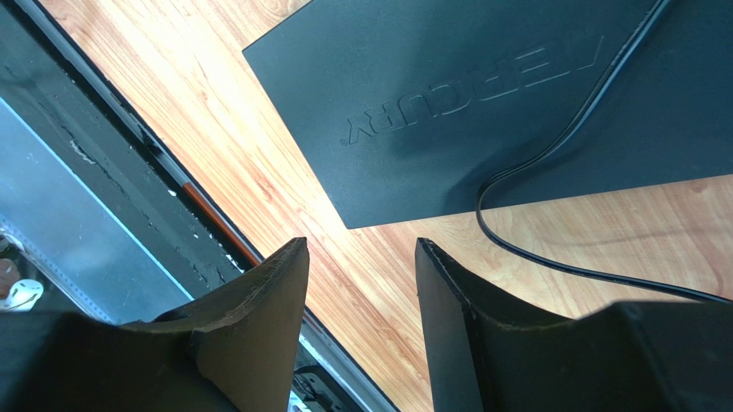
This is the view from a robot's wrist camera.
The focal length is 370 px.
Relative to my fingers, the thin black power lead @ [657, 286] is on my right.
